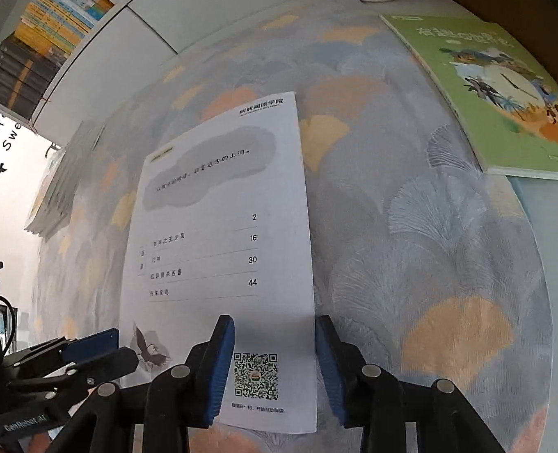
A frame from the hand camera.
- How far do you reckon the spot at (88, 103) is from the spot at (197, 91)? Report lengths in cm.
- Roughly 44.5 centimeters.
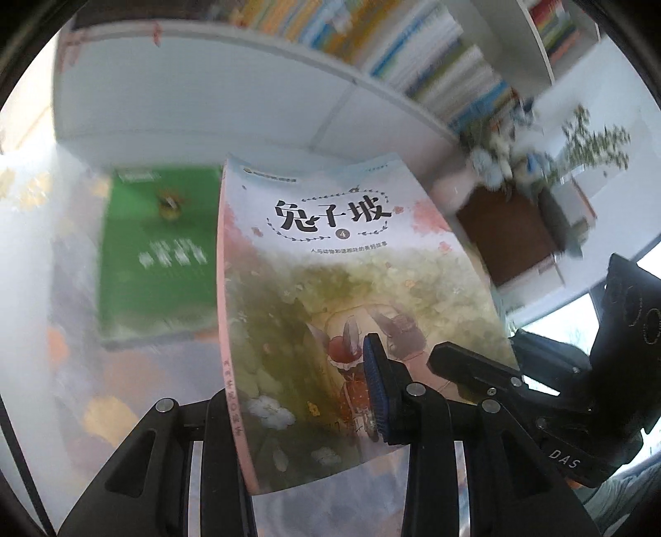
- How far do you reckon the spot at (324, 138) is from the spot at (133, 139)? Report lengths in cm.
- Roughly 34.9 centimeters.
